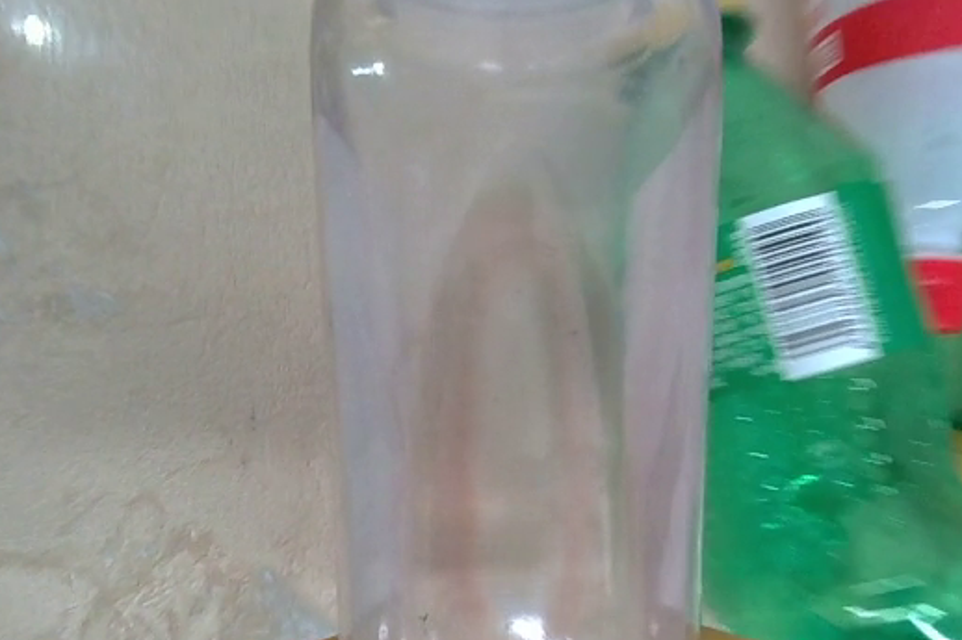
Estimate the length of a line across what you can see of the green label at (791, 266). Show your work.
Real size ~ 3.2 cm
Endpoints: (774, 206), (822, 374)
Apparent size = sqrt((822 - 774)**2 + (374 - 206)**2) = 175 px
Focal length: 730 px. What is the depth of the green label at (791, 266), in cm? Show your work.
Distance from the camera = focal length * real size / apparent size = 730 * 3.2 / 175 = 13.3 cm
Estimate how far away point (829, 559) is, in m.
0.14
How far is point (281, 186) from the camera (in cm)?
18.5
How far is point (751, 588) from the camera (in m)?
0.14
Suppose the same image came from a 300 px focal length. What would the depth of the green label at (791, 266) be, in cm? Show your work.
Distance from the camera = focal length * real size / apparent size = 300 * 3.2 / 175 = 5.5 cm
